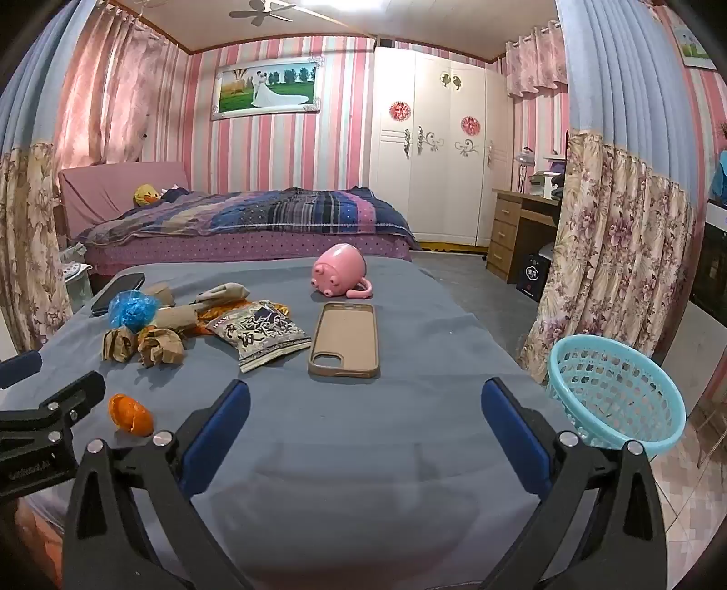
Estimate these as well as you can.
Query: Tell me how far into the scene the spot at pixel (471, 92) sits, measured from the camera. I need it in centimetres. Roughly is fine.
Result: 219 cm
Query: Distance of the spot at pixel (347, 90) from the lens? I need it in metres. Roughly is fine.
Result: 2.59 m
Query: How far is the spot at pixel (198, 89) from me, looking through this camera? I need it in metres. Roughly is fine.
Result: 2.27 m
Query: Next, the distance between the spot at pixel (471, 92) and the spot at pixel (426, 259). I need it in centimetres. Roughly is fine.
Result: 190 cm
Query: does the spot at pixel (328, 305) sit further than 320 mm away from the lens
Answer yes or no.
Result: Yes
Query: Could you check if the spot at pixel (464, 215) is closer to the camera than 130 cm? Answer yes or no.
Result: No
